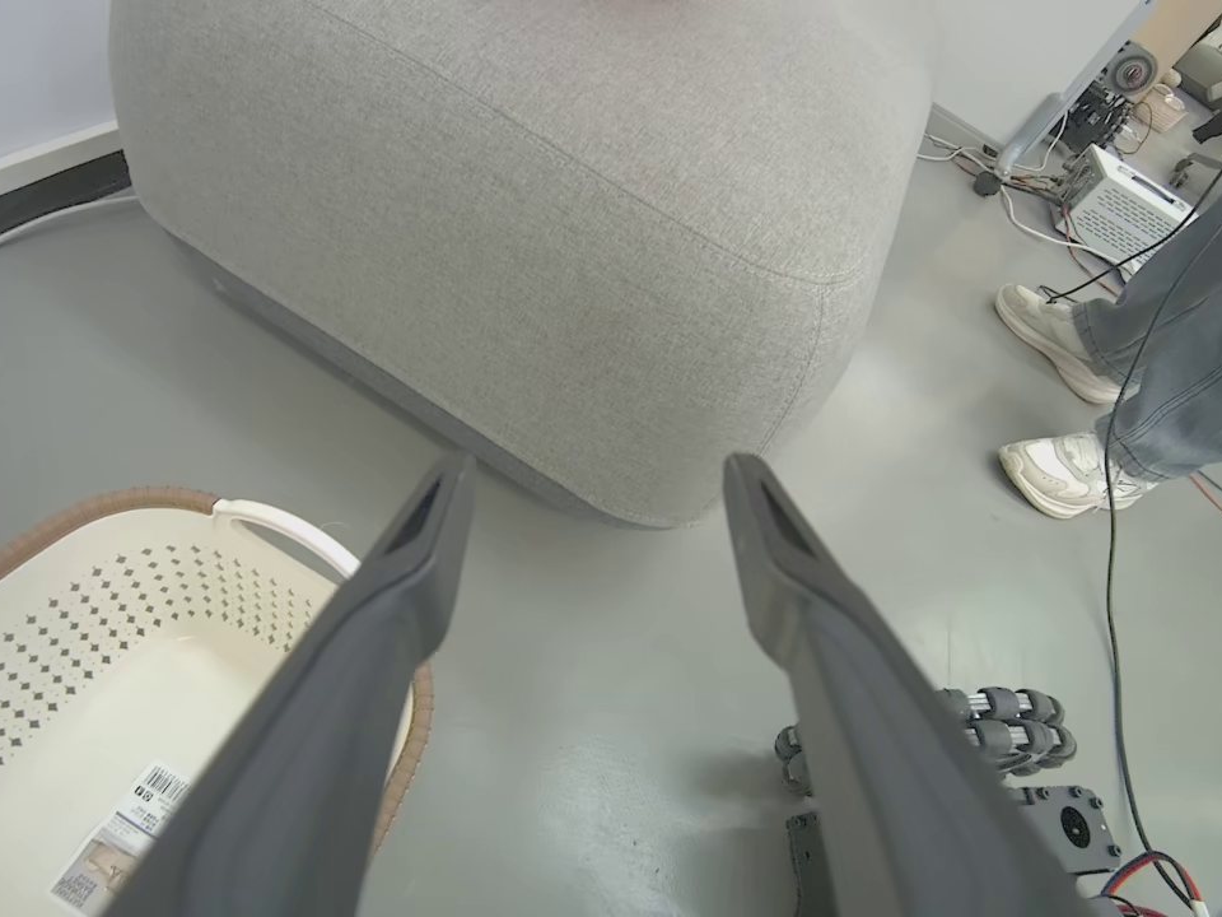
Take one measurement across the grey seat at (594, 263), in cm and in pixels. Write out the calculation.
Actual span ≈ 44.6 cm
Edges: (206, 263), (881, 263)
Span in the image = 881 - 206 = 675 px
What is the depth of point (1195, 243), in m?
0.696
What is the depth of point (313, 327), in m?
0.444
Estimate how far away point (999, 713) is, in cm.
33.6
